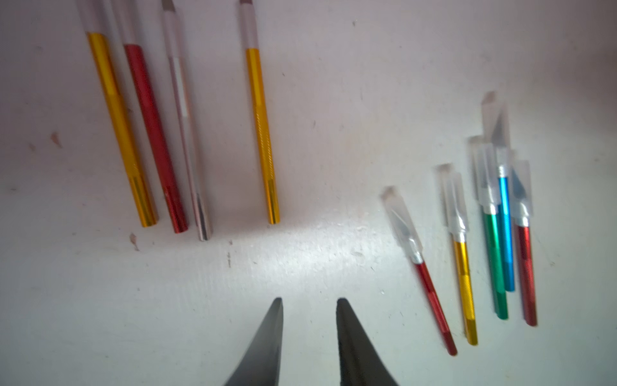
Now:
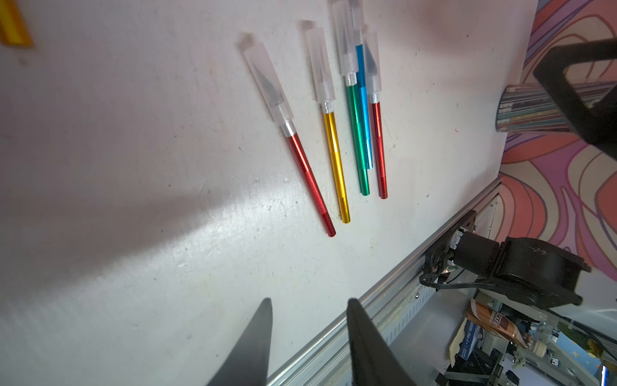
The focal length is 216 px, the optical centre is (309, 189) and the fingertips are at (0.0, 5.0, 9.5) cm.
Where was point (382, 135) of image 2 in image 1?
[531, 257]
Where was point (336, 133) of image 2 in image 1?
[467, 259]
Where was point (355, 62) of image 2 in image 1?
[498, 194]
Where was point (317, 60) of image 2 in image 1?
[452, 197]
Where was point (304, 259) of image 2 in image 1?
[418, 369]
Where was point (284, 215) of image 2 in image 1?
[402, 324]
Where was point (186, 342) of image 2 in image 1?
out of view
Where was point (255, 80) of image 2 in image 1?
[391, 218]
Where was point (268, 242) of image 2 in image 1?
[384, 345]
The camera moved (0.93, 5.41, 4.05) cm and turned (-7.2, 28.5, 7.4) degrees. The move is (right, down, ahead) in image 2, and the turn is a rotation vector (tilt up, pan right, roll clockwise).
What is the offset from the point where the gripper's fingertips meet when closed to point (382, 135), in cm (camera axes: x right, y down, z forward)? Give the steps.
Match in image 1: (531, 257)
Lens distortion: small, but non-square pixels can throw off triangulation
Estimated depth ≈ 19.6 cm
Right of the camera ≈ 6.6 cm
Down from the camera ≈ -4.6 cm
From the fingertips = (right, down, depth) - fingertips = (6.6, -4.6, 19.6) - (0.0, 5.0, 9.5) = (6.6, -9.6, 10.1) cm
Between the fingers? no
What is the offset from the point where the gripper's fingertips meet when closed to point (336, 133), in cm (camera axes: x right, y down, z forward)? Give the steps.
Match in image 1: (467, 259)
Lens distortion: small, but non-square pixels can throw off triangulation
Estimated depth ≈ 16.0 cm
Right of the camera ≈ 2.0 cm
Down from the camera ≈ -3.9 cm
From the fingertips = (right, down, depth) - fingertips = (2.0, -3.9, 16.0) - (0.0, 5.0, 9.5) = (2.0, -8.9, 6.5) cm
Between the fingers? no
